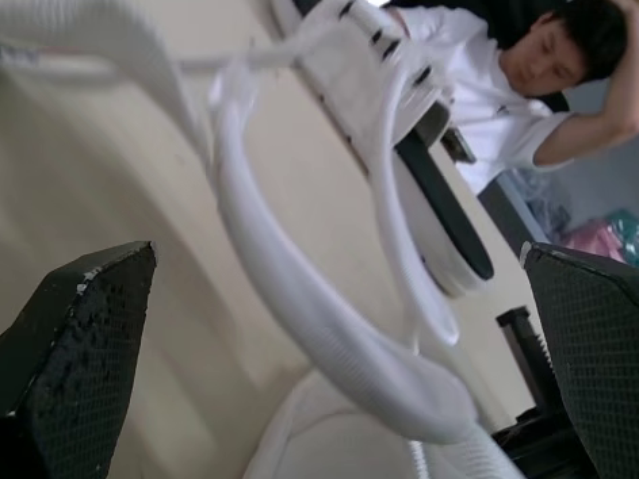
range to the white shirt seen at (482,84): 44.5 inches
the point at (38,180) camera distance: 5.4 inches
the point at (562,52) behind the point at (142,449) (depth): 36.8 inches
